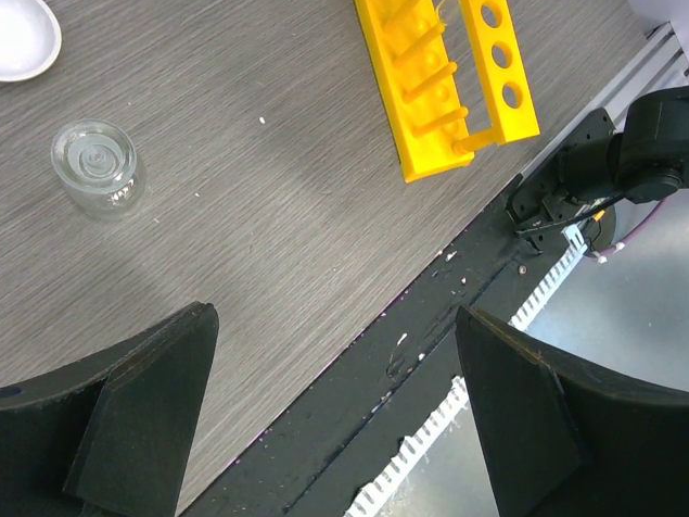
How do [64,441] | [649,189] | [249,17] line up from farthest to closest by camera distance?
[649,189], [249,17], [64,441]

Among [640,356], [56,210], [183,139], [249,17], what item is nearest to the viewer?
[56,210]

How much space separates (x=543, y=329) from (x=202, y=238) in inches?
14.30

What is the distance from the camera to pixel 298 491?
340mm

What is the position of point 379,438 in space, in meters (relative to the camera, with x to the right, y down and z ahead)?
(0.030, 0.157, 0.371)

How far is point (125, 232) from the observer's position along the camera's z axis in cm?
29.8

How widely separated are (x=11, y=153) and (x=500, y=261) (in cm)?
41.8

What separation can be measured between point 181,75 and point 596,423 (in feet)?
1.11

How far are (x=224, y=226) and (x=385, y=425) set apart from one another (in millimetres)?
219

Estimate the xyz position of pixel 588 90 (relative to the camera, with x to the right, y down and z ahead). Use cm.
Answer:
(29.4, -20.2, 50.7)

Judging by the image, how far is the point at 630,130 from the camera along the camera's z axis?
37.6cm

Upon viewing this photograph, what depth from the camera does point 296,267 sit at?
34.8 cm

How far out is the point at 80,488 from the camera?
71mm

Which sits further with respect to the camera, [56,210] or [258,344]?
[258,344]

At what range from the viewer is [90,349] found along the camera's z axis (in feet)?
0.94

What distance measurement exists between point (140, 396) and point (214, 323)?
5.6 centimetres

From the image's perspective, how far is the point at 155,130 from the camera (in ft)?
1.01

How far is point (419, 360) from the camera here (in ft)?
1.29

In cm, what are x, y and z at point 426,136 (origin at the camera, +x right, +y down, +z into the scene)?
(7.5, -11.1, 38.7)

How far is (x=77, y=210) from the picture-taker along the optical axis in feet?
0.94

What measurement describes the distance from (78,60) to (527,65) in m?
0.43

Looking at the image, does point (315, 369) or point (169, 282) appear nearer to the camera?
point (169, 282)

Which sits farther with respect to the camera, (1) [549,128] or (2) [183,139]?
(1) [549,128]
